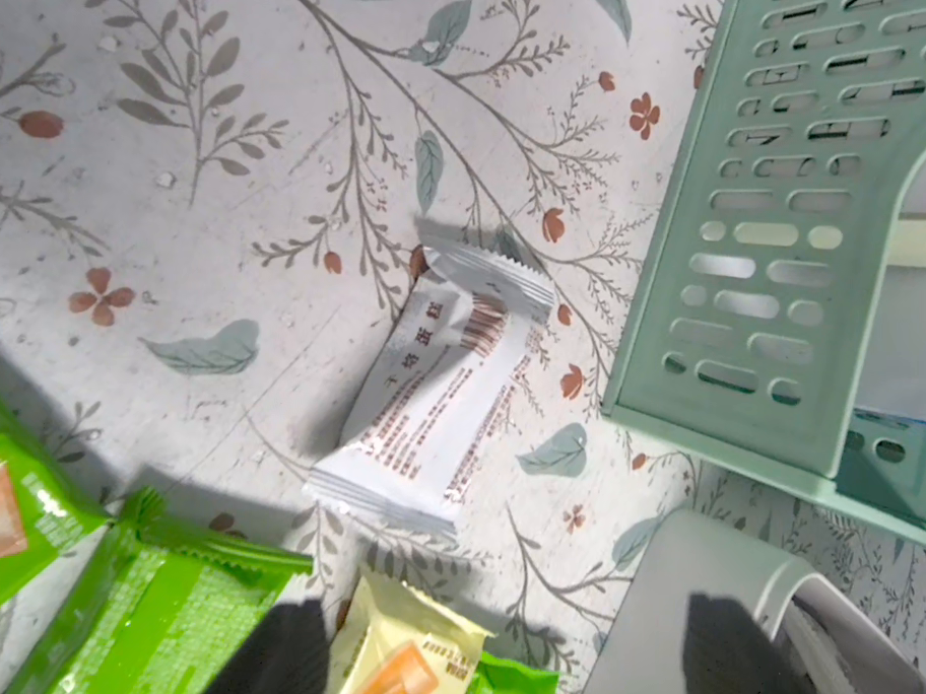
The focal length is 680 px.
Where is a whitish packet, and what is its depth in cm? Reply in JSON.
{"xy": [398, 467], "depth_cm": 19.2}
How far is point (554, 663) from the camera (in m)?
0.258
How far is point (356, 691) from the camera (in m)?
0.189
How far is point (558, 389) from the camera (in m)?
0.251
